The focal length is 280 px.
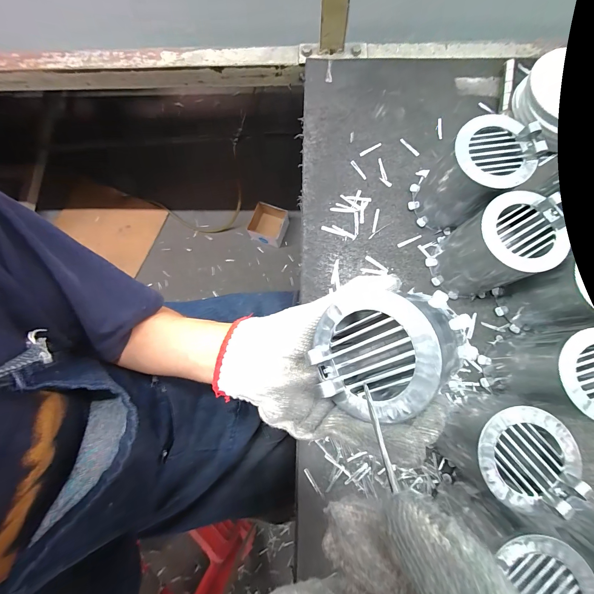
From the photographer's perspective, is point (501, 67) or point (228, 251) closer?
point (501, 67)

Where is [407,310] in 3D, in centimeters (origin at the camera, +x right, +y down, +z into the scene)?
(6.8, 0.8, 17.4)

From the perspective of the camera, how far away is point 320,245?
0.408 meters

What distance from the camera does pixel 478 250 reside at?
0.302 meters

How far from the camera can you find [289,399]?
20.6 cm

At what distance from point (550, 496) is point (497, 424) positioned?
6.5cm

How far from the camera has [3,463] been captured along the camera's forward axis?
182mm

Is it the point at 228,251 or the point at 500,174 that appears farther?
the point at 228,251

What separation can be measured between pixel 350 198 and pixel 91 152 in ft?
4.491

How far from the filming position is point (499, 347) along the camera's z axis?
35.7 centimetres

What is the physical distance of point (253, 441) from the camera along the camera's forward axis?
1.443ft

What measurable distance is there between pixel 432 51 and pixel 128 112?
154.7 centimetres

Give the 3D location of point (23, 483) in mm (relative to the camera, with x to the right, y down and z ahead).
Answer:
(-190, 130, 195)

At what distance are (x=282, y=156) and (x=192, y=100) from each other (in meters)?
0.597

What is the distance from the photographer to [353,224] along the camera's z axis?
41.1 cm

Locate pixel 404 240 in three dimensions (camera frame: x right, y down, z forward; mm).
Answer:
(155, -81, 403)

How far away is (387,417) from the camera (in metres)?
0.177

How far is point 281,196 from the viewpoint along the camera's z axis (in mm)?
1319

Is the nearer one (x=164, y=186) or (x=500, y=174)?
(x=500, y=174)

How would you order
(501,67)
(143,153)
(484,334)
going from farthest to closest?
(143,153)
(501,67)
(484,334)

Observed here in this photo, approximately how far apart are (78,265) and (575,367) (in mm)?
456

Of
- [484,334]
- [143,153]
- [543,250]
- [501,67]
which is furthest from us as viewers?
[143,153]

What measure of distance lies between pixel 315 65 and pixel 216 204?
0.972 m
